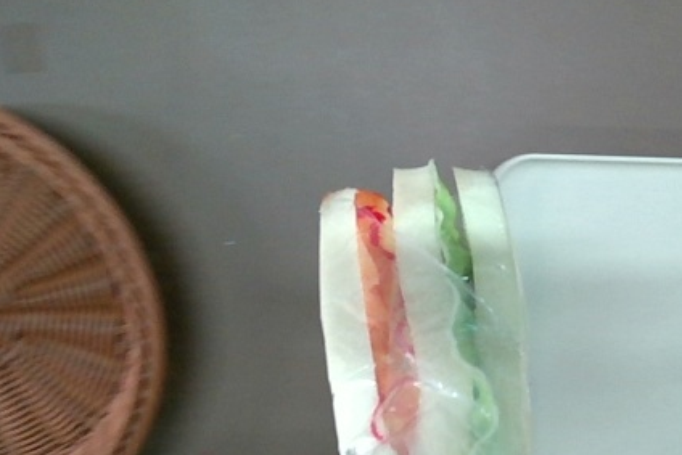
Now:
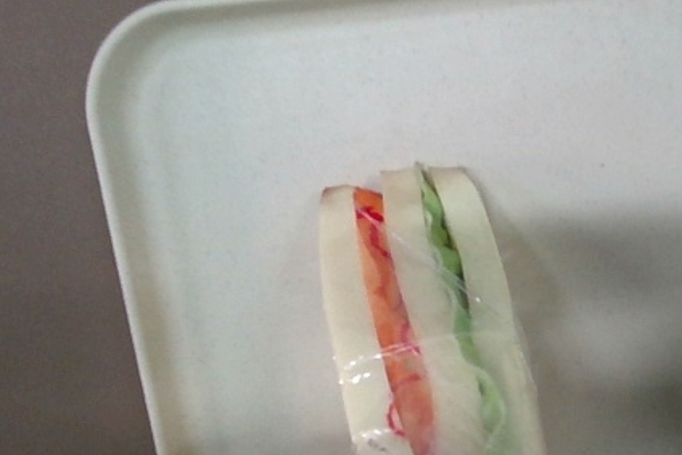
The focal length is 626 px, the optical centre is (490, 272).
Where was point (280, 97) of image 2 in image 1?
[569, 198]
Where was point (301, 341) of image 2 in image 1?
[557, 312]
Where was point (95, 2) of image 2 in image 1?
[488, 144]
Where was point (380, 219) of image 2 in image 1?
moved
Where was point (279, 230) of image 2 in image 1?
[556, 258]
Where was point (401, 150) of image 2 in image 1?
[620, 228]
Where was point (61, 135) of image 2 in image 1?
hidden
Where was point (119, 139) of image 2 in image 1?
hidden
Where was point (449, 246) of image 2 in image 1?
moved
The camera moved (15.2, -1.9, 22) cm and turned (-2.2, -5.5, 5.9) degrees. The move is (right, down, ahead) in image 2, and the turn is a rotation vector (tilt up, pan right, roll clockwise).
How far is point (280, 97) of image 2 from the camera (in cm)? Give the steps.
Match in image 1: (569, 198)
Lens distortion: small
With the camera's turn undone = (569, 198) rotated by (2.2, 5.5, -5.9) degrees = (622, 161)
Parallax in x = 622 - 280 = 342 px
Pixels from centre = 622 - 490 = 132 px
Depth = (focal length * move right - pixels from centre * move ahead) / parallax = (626 * 15.2 - 132 * 22) / 342 = (9515.2 - 2904) / 342 = 6611.2 / 342 = 19.3 cm
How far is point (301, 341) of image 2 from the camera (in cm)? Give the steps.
Match in image 1: (557, 312)
Lens distortion: small
With the camera's turn undone = (557, 312) rotated by (2.2, 5.5, -5.9) degrees = (621, 278)
Parallax in x = 621 - 301 = 320 px
Pixels from centre = 621 - 490 = 131 px
Depth = (focal length * move right - pixels from centre * move ahead) / parallax = (626 * 15.2 - 131 * 22) / 320 = (9515.2 - 2882) / 320 = 6633.2 / 320 = 20.7 cm
